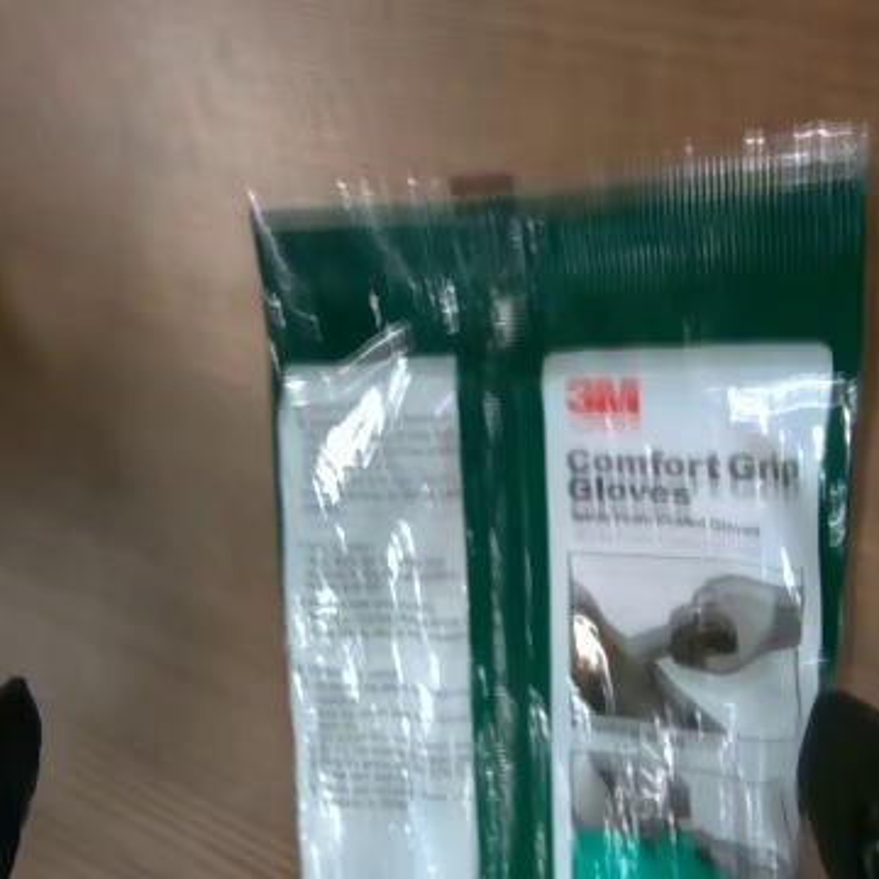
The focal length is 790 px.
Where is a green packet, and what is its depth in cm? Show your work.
Pixel: (565, 357)
Endpoints: (281, 512), (847, 499)
Size in the image = sqrt((847 - 281)^2 + (512 - 499)^2) = 566 px
Physical size: about 13.8 cm
Depth = focal length * physical size / size in the image = 790 * 13.8 / 566 = 19.3 cm
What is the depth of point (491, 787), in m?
0.200
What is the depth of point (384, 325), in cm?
20.0
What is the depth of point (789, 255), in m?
0.171
